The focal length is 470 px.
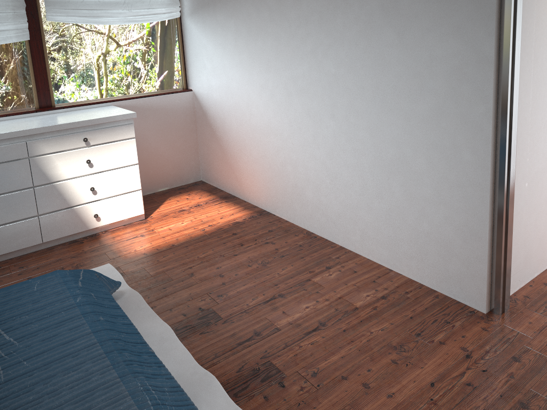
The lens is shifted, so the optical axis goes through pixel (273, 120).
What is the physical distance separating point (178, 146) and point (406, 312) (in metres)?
2.75

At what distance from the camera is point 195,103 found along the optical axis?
4.52 metres

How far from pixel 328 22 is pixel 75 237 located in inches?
94.8

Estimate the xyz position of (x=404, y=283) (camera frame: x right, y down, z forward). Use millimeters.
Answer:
(737, 919, 2629)

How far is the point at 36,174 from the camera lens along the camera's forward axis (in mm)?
3220

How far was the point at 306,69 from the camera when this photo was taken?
10.2 feet

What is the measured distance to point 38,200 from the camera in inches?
128

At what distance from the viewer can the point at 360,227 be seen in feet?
9.63

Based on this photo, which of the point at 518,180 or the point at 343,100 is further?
the point at 343,100

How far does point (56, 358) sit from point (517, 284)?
2235 millimetres

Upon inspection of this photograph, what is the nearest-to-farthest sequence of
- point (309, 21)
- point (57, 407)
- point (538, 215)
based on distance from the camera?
point (57, 407) → point (538, 215) → point (309, 21)

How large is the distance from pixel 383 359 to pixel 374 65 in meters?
1.48

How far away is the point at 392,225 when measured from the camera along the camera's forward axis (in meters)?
2.72

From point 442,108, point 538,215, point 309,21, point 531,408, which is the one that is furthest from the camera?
point 309,21

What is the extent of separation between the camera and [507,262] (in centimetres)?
226

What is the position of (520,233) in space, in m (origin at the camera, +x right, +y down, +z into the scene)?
(1.29, 0.59, 2.43)

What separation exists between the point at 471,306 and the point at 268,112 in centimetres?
187

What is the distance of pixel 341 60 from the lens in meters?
2.84

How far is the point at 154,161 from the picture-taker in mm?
4359

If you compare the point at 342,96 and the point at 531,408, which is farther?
the point at 342,96

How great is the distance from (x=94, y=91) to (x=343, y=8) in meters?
2.42

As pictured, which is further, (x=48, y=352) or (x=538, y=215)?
(x=538, y=215)

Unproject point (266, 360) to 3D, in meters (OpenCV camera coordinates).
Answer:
(-0.03, 1.07, 2.08)
